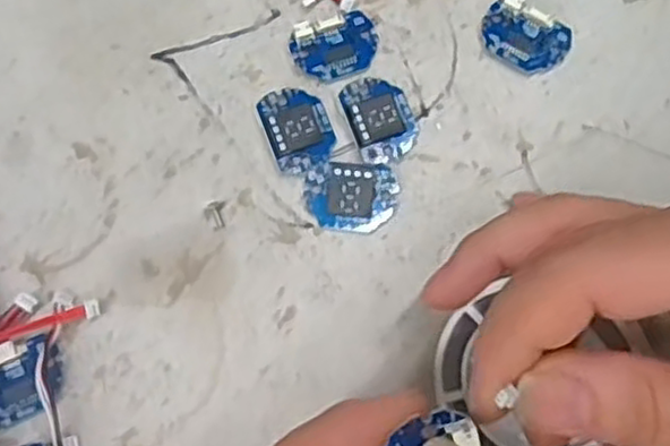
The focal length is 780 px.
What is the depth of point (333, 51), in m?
0.262
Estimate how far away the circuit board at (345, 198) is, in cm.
24.8
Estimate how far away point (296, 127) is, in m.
0.254
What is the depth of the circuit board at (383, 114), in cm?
25.6
